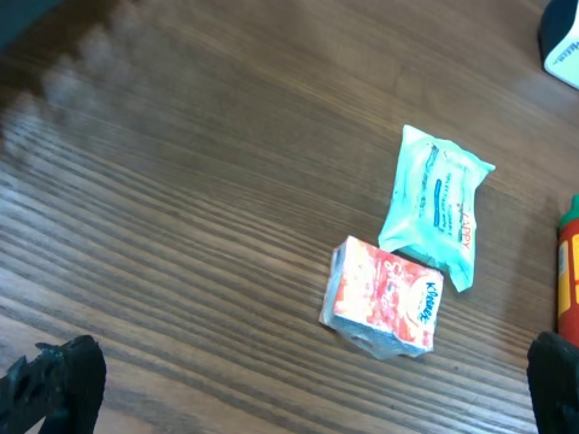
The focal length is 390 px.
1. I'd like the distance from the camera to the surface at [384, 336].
About 233mm.
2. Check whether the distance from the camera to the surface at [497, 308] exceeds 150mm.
Yes.
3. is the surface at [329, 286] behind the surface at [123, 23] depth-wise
No.
